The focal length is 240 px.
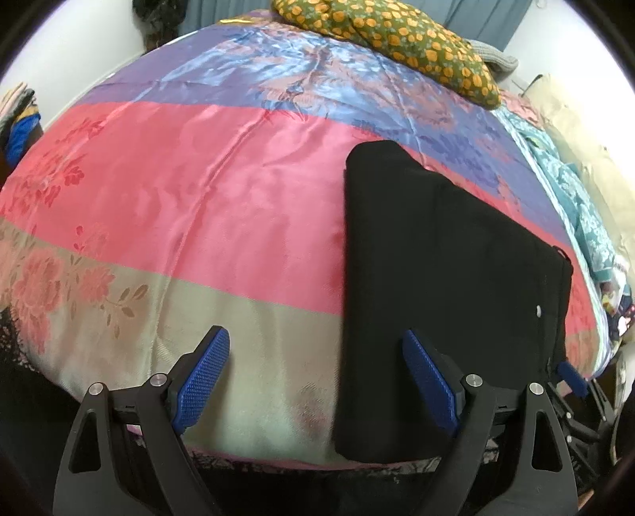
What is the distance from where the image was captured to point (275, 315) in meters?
0.14

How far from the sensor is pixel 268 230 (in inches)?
6.76

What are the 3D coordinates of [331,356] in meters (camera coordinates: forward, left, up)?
(0.141, -0.011, -0.057)

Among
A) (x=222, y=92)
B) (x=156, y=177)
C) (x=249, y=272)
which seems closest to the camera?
(x=249, y=272)

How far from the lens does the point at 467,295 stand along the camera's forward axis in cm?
14.8

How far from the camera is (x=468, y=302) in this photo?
0.15m

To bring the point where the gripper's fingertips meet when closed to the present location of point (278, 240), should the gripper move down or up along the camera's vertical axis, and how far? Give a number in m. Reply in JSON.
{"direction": "up", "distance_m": 0.050}

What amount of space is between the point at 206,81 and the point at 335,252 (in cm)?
34.1

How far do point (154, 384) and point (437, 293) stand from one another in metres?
0.16

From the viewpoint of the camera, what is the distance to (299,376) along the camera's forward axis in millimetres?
130

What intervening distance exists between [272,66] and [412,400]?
1.661 feet

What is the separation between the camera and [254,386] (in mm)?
122

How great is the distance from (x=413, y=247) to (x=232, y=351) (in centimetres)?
13.2

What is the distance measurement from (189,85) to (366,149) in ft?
0.98

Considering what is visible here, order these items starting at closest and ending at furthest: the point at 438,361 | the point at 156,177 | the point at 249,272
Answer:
the point at 438,361, the point at 249,272, the point at 156,177

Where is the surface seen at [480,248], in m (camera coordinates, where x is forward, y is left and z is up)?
(0.169, -0.138, 0.012)

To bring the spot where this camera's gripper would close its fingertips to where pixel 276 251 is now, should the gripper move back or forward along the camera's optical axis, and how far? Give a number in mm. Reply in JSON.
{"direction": "forward", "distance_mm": 35}

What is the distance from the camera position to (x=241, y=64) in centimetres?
32.4

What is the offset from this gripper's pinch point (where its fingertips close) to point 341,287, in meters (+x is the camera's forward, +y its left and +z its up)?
(0.034, -0.018, 0.018)

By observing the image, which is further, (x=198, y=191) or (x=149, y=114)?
(x=149, y=114)

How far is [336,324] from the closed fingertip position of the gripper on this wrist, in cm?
2.5

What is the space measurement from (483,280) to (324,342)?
0.426ft

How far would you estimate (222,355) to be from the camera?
107mm

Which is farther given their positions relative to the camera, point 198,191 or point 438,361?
point 198,191

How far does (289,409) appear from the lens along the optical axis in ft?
0.39

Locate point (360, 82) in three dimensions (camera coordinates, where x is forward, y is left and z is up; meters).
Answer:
(0.384, -0.092, 0.356)
